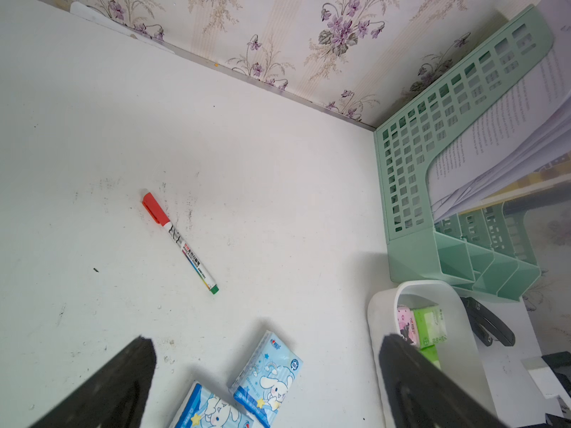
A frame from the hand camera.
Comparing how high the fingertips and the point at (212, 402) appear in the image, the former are higher.
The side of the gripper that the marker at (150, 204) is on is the left.
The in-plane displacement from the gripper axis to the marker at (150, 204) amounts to 0.15 m to the left and 0.04 m down.
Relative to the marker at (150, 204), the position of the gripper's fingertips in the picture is lower.
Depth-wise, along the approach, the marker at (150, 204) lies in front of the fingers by 0.21 m.
